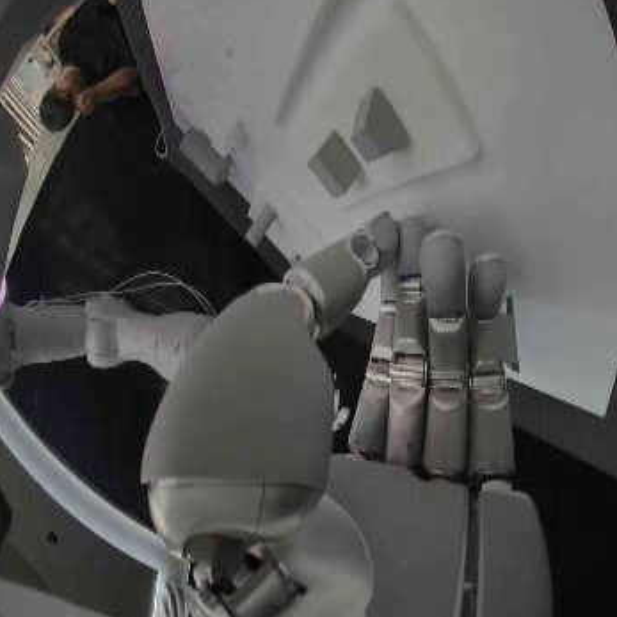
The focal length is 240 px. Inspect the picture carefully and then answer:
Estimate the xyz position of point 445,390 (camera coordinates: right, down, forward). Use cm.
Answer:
(4.7, 2.3, 7.2)

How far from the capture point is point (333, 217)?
18.2 centimetres

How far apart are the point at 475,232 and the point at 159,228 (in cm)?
122.3

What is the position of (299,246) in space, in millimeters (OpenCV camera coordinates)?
(-11, -59, 286)

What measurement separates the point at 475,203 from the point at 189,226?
1203 mm

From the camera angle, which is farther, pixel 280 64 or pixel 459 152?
pixel 280 64

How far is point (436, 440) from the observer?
68mm

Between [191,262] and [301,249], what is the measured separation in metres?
0.95

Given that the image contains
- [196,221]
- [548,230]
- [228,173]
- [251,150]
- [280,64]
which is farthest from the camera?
[196,221]

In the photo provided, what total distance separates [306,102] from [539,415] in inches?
10.00

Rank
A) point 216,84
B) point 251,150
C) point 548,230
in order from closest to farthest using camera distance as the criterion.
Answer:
point 548,230, point 216,84, point 251,150

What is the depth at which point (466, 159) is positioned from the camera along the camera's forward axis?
6.6cm

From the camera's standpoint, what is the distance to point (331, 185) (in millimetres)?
111

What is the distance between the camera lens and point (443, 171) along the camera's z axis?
0.08 m

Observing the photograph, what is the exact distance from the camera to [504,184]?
0.07 m

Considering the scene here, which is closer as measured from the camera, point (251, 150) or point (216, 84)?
point (216, 84)

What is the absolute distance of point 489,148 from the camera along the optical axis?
0.06 meters

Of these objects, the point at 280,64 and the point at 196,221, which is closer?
the point at 280,64

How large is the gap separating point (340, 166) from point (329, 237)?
0.11 meters

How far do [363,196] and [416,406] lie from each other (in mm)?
91

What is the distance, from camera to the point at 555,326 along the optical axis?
0.269ft

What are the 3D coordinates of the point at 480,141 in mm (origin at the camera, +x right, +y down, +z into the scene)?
(58, -48, 63)

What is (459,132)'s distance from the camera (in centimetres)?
6.1
